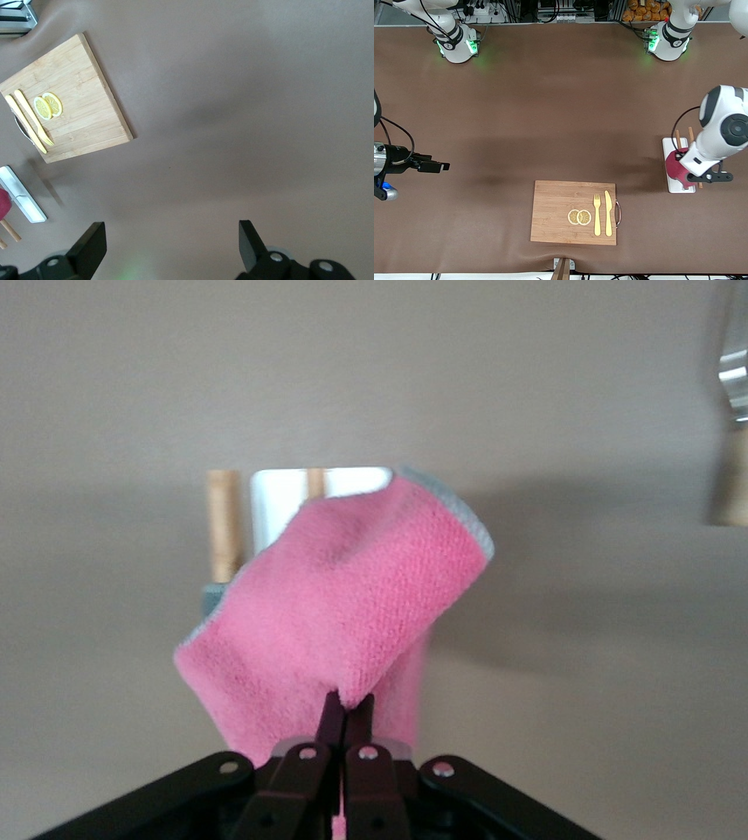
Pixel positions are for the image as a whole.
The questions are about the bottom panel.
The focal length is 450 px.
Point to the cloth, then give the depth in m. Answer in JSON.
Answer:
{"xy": [340, 600], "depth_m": 0.155}

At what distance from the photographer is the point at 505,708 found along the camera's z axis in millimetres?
345

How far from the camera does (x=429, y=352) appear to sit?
304 mm

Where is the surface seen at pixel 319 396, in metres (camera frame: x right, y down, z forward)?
(-0.041, -0.120, 0.322)

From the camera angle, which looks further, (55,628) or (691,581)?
(55,628)

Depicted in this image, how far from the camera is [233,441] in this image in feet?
1.11

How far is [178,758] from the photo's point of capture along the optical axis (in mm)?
407

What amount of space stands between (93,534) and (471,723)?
1.134ft

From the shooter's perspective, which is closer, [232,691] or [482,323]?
[232,691]

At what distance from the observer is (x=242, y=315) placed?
320 millimetres

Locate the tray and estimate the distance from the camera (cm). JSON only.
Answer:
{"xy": [281, 495], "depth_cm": 33.4}

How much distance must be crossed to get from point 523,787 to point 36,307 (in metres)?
0.53

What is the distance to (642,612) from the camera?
31.4cm

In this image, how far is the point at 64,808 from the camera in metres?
0.44

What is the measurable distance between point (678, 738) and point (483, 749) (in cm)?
14.0

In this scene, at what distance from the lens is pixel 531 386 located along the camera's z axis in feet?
0.98

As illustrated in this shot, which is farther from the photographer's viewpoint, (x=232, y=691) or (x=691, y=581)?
(x=691, y=581)

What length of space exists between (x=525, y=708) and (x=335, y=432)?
250 millimetres

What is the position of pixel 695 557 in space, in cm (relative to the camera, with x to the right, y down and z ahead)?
(21.3, -0.5, 30.1)
